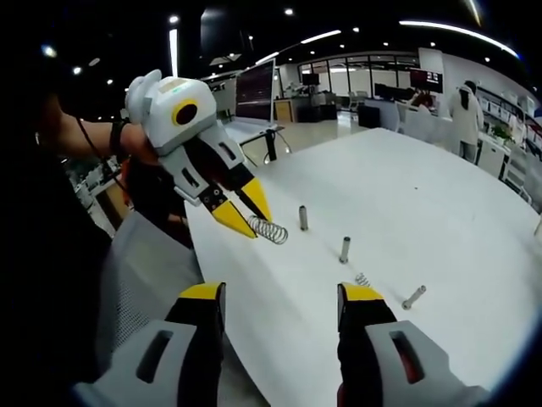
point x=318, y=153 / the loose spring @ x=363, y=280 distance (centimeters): 56.1
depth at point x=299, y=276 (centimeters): 28.6
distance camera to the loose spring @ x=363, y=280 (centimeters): 25.2
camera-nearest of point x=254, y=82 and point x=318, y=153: point x=254, y=82
